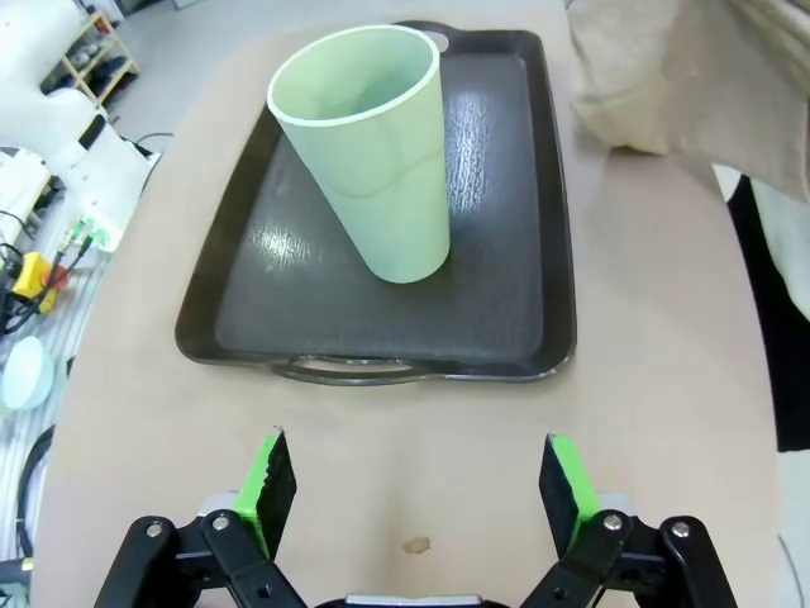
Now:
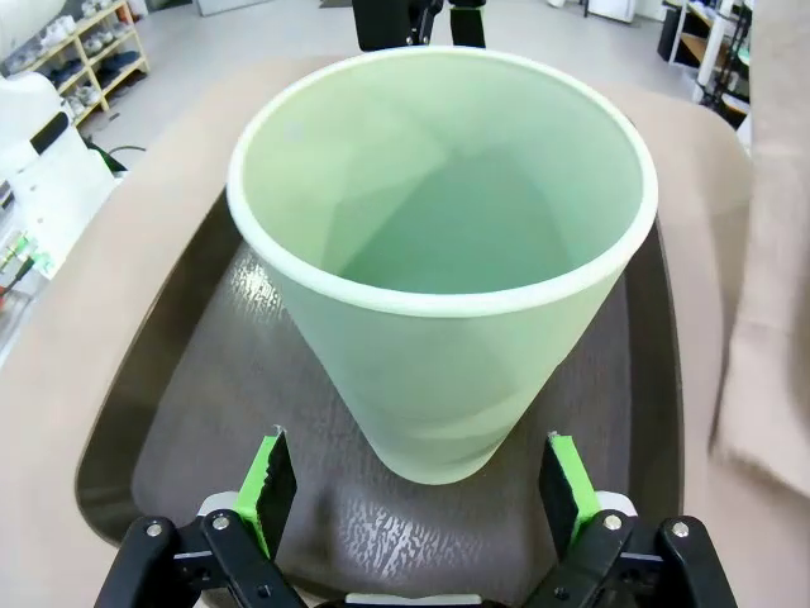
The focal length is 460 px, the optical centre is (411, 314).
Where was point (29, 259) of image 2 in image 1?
[88, 237]
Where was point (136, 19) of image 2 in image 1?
[114, 26]
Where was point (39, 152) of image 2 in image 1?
[87, 148]
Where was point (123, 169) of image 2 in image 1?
[151, 153]
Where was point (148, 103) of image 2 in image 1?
[145, 100]
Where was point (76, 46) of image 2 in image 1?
[64, 63]
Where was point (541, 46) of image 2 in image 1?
out of view
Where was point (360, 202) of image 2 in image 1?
[328, 113]
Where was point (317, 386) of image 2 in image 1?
[329, 245]
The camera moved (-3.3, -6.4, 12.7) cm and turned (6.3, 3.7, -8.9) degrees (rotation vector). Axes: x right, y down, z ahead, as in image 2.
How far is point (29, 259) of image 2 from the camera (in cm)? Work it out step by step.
Match in image 1: (88, 237)
Lens distortion: too large to triangulate
Depth ≈ 44.1 cm
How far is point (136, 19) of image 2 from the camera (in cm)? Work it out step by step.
Match in image 1: (114, 26)
Lens distortion: too large to triangulate
Depth ≈ 336.7 cm
